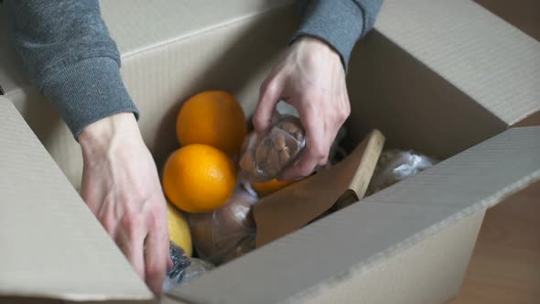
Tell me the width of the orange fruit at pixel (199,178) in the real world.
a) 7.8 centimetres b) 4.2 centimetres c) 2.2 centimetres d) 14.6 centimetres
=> a
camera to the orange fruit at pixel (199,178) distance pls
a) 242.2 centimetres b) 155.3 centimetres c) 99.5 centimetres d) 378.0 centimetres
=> c
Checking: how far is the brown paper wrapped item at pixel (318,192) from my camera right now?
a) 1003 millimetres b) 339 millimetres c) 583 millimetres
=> a
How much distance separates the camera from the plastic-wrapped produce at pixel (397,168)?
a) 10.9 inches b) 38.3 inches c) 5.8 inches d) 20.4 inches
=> b
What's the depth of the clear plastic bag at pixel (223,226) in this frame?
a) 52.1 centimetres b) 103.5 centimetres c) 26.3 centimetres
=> b
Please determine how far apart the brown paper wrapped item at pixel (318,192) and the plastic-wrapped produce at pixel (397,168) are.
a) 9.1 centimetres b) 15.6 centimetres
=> a
